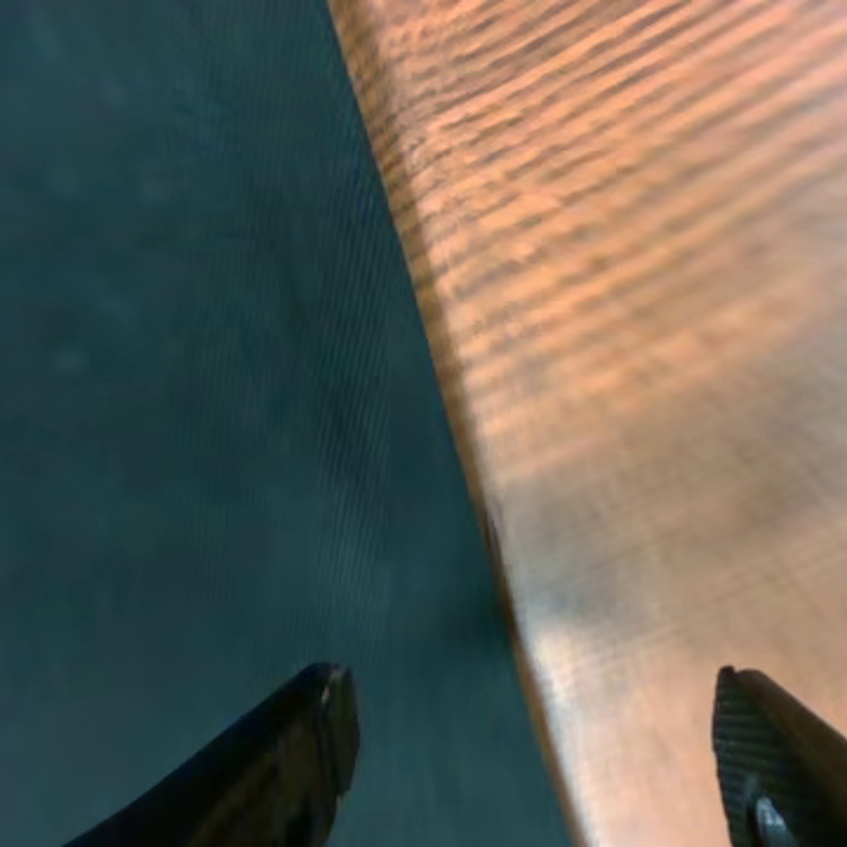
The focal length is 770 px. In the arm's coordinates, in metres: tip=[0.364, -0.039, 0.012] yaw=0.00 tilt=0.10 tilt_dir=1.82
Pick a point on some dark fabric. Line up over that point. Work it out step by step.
Dark fabric: pixel (130, 497)
Going straight down, the gripper lands at: (537, 608)
Offset right in the picture ≈ -0.060 m
Offset up in the picture ≈ 0.017 m
Picture right, in the arm's axes = (cos(yaw), sin(yaw)) = (cos(0.00), sin(0.00)) = (1.000, 0.000)
Picture up, in the arm's axes = (-sin(yaw), cos(yaw)) = (0.000, 1.000)
Move = offset right · picture right + offset up · picture up = -0.060 · (1.000, 0.000) + 0.017 · (0.000, 1.000) = (-0.060, 0.017) m
Target = tip + move = (0.364, -0.039) + (-0.060, 0.017) = (0.304, -0.022) m
Distance to move = √((-0.060)² + 0.017²) = 0.062 m
Lined up before moving (within 0.02 m)? 0.062 ≥ 0.02, so no
